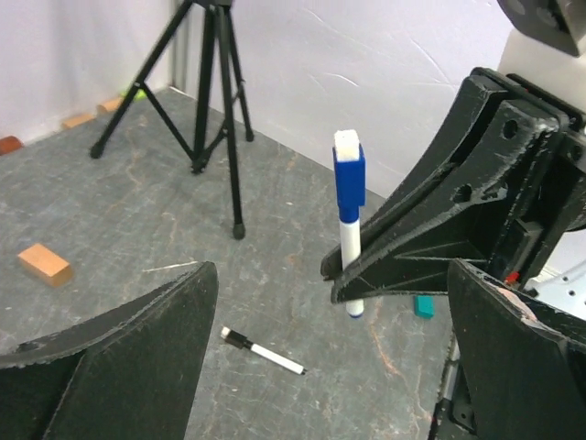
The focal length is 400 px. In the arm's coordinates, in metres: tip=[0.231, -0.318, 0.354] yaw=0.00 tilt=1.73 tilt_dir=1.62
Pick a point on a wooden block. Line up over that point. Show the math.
Wooden block: pixel (43, 263)
Spot straight below the gripper: below the image
Offset right in the image ≈ -0.260 m
Offset up in the image ≈ 0.207 m
Image right, in the arm's axes = (cos(yaw), sin(yaw)) = (cos(0.00), sin(0.00)) = (1.000, 0.000)
Image up, in the arm's axes = (-sin(yaw), cos(yaw)) = (0.000, 1.000)
Move = offset right · image right + offset up · image up = -0.260 · (1.000, 0.000) + 0.207 · (0.000, 1.000) = (-0.260, 0.207) m
Goal = tip + move = (0.231, -0.318) + (-0.260, 0.207) = (-0.029, -0.111) m
Distance to move = √((-0.260)² + 0.207²) = 0.332 m
Already lined up (within 0.02 m)? 0.332 ≥ 0.02, so no
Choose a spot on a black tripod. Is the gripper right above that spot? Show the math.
Black tripod: pixel (218, 25)
Spot straight below the gripper: below the image
Offset right in the image ≈ -0.128 m
Offset up in the image ≈ 0.417 m
Image right, in the arm's axes = (cos(yaw), sin(yaw)) = (cos(0.00), sin(0.00)) = (1.000, 0.000)
Image up, in the arm's axes = (-sin(yaw), cos(yaw)) = (0.000, 1.000)
Move = offset right · image right + offset up · image up = -0.128 · (1.000, 0.000) + 0.417 · (0.000, 1.000) = (-0.128, 0.417) m
Goal = tip + move = (0.231, -0.318) + (-0.128, 0.417) = (0.103, 0.099) m
Distance to move = √((-0.128)² + 0.417²) = 0.436 m
Lined up (within 0.02 m)? 0.436 ≥ 0.02, so no
